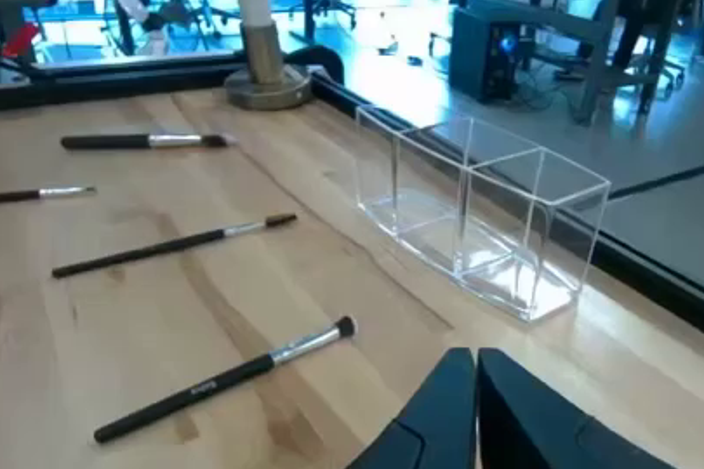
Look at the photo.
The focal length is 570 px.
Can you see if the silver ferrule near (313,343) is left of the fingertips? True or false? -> true
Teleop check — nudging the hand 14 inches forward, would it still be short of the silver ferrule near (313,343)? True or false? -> false
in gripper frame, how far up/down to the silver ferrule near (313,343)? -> down by 3.3 inches
